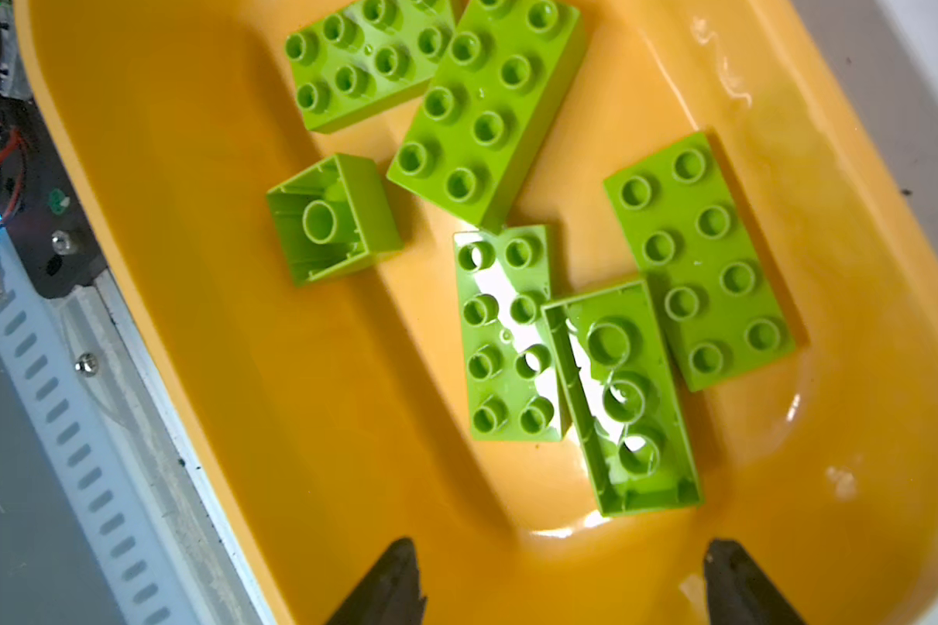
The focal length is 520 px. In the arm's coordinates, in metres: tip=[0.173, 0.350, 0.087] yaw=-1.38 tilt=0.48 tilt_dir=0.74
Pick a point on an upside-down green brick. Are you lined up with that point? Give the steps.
Upside-down green brick: at (632, 396)
Going straight down, the gripper lands at: (607, 440)
Error right in the picture ~ 0.008 m
Error up in the picture ~ 0.014 m
Picture right, in the arm's axes = (cos(yaw), sin(yaw)) = (cos(-1.38), sin(-1.38)) = (0.190, -0.982)
Picture up, in the arm's axes = (-sin(yaw), cos(yaw)) = (0.982, 0.190)
Move = error right * picture right + error up * picture up = 0.008 * (0.190, -0.982) + 0.014 * (0.982, 0.190) = (0.015, -0.005) m
Goal = tip + move = (0.173, 0.350) + (0.015, -0.005) = (0.188, 0.345) m
Length of the move = sqrt(0.015**2 + (-0.005)**2) = 0.016 m
Lined up (within 0.02 m)? 0.016 < 0.02, so yes
